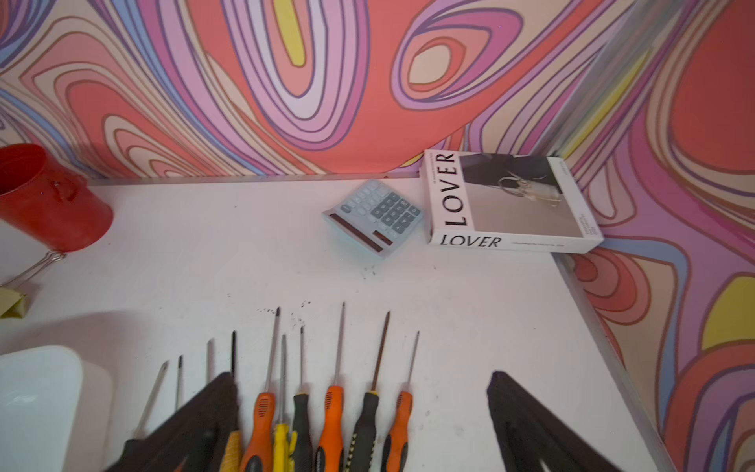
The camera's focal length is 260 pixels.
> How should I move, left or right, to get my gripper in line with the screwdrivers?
left
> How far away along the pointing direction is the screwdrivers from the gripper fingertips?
around 4.4 inches
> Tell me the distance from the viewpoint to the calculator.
around 17.3 inches
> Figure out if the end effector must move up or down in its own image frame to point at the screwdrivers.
down
